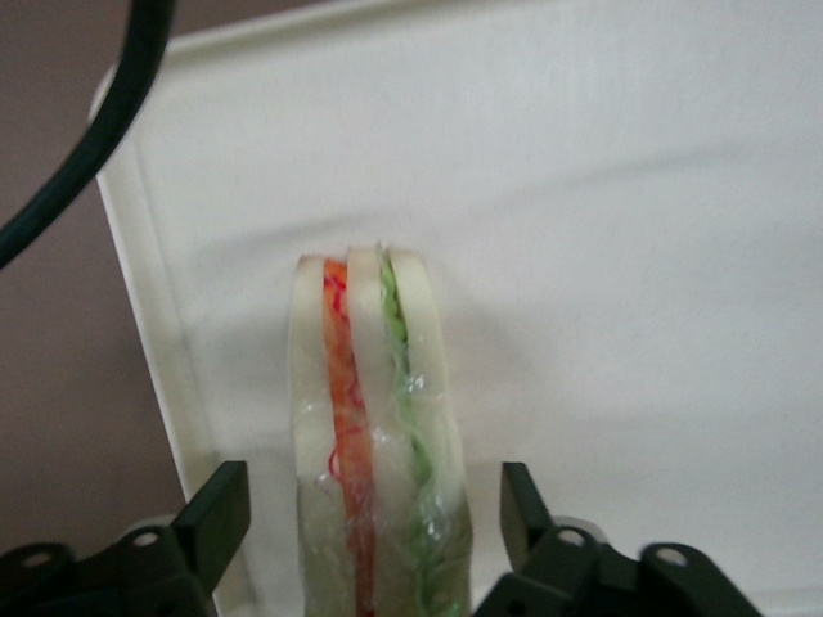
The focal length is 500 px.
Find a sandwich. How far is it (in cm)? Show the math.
Location: (373, 424)
Edges: (292, 438), (457, 428)
Size in the image = sqrt((457 - 292)^2 + (438 - 428)^2) = 165 px
Real size ≈ 5.2 cm
Distance = focal length * real size / size in the image = 500 * 5.2 / 165 = 15.8 cm
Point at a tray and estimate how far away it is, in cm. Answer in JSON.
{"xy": [617, 256], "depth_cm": 18.5}
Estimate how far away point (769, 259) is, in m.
0.181
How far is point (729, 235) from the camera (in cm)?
18.1
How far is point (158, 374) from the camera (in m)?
0.207
